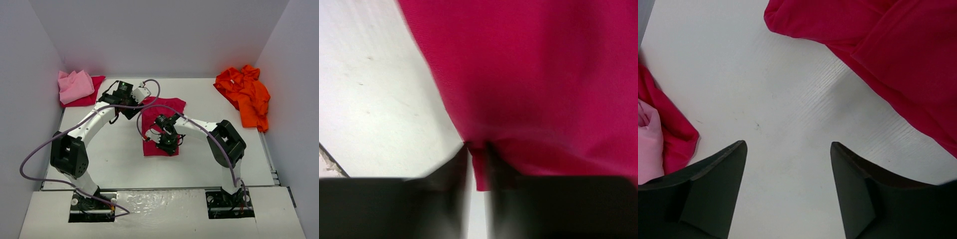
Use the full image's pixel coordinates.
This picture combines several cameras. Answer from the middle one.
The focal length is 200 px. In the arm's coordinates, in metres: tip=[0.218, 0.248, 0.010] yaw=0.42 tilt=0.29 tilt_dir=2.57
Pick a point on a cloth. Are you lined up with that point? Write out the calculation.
Cloth: pixel (533, 74)
Going straight down, the gripper lands at: (476, 145)
Error right in the picture ≈ 0.034 m
Error up in the picture ≈ 0.058 m
Picture right, in the arm's axes = (cos(yaw), sin(yaw)) = (cos(0.42), sin(0.42)) = (0.913, 0.408)
Picture up, in the arm's axes = (-sin(yaw), cos(yaw)) = (-0.408, 0.913)
Move = error right × picture right + error up × picture up = 0.034 × (0.913, 0.408) + 0.058 × (-0.408, 0.913) = (0.007, 0.067) m
Target = tip + move = (0.218, 0.248) + (0.007, 0.067) = (0.225, 0.315) m
Distance to move = √(0.007² + 0.067²) = 0.067 m
Lined up (within 0.02 m)? 0.067 ≥ 0.02, so no
